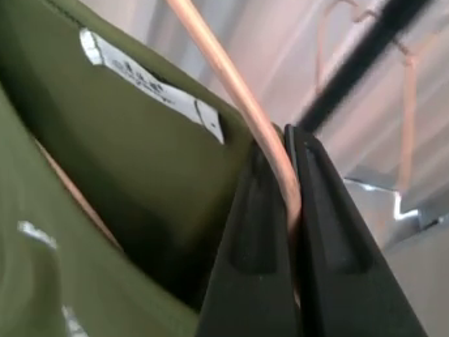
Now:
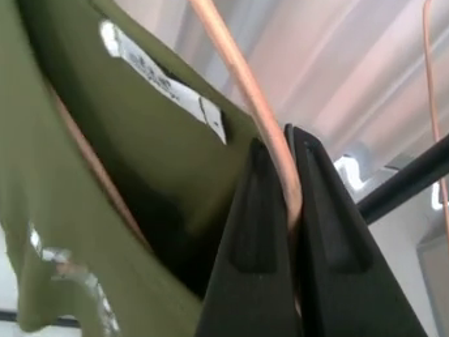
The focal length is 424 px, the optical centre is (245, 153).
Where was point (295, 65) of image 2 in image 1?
[257, 80]
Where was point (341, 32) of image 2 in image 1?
[296, 48]
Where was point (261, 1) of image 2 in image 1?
[220, 21]
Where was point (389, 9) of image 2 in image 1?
[337, 28]
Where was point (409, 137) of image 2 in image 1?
[367, 147]
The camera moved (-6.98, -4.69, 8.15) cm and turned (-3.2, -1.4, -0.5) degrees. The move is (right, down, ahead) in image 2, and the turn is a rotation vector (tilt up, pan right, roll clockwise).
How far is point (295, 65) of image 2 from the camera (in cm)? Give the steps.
Same point in image 1: (257, 80)
Lens distortion: small
With the camera's turn undone = (257, 80) rotated by (3.2, 1.4, 0.5) degrees = (268, 55)
Parallax in x = 268 − 295 = -27 px
Pixels from centre = 268 − 245 = 23 px
Depth = (focal length × move right − pixels from centre × move ahead) ÷ parallax = (424 × (-6.98) − 23 × 8.15) ÷ (-27) = (-2959.52 − 187.45) ÷ (-27) = -3146.97 ÷ (-27) = 116.6 cm
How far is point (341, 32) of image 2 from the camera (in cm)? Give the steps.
Same point in image 1: (296, 48)
Lens distortion: small
With the camera's turn undone = (296, 48) rotated by (3.2, 1.4, 0.5) degrees = (308, 23)
Parallax in x = 308 − 341 = -33 px
Pixels from centre = 308 − 245 = 63 px
Depth = (focal length × move right − pixels from centre × move ahead) ÷ parallax = (424 × (-6.98) − 63 × 8.15) ÷ (-33) = (-2959.52 − 513.45) ÷ (-33) = -3472.97 ÷ (-33) = 105.2 cm
